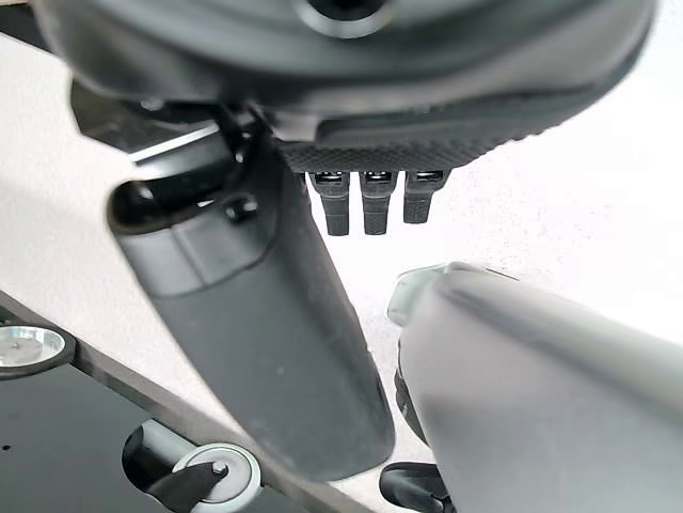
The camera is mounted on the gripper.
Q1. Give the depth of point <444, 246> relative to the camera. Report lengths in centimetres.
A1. It's roughly 45.4 centimetres from the lens.

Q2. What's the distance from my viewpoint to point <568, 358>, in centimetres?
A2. It's about 12.0 centimetres away.

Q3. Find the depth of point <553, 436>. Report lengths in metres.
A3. The depth is 0.129 metres.

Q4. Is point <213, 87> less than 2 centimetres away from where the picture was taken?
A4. No

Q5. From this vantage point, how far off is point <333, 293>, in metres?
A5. Roughly 0.073 metres from the viewpoint.

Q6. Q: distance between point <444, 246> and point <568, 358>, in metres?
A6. ~0.345 metres

